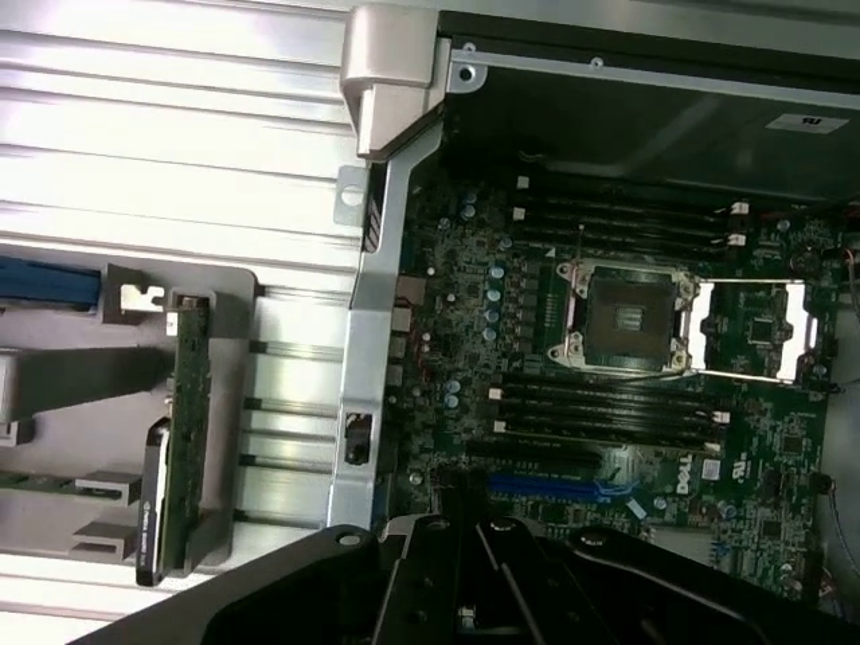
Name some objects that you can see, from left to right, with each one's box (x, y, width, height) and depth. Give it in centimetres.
1. blue plastic part: [0, 257, 101, 52], 26.3 cm
2. gray plastic tray: [0, 245, 257, 321], 36.4 cm
3. open metal computer case: [328, 5, 532, 606], 35.2 cm
4. green computer motherboard: [383, 175, 458, 427], 35.2 cm
5. blue plastic part: [489, 474, 140, 30], 34.9 cm

